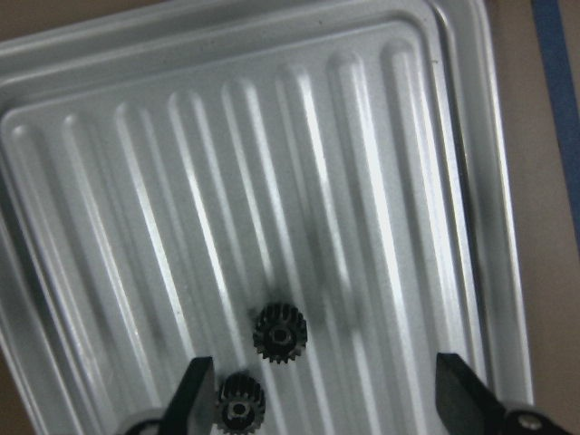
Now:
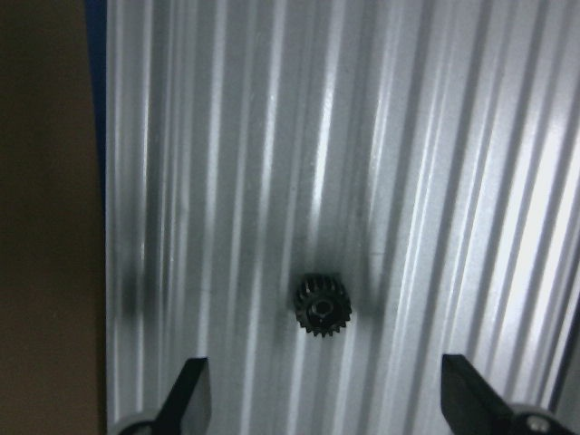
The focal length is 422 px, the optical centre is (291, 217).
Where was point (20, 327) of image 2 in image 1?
out of view
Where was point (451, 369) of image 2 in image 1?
on the gripper
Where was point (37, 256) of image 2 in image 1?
out of view
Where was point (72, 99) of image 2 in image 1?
out of view
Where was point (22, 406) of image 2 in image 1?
out of view
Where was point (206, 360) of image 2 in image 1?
on the gripper
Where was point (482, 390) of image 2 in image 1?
on the gripper
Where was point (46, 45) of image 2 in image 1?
out of view
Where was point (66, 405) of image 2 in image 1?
out of view
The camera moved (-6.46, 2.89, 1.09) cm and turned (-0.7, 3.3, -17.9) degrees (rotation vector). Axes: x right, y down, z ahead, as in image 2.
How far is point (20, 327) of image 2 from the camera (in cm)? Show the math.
Match in image 1: out of view, so can't triangulate
Depth by eye ≈ 17.1 cm
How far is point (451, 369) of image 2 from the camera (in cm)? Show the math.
Match in image 1: it moves with the camera, so can't triangulate
Depth by eye ≈ 13.2 cm
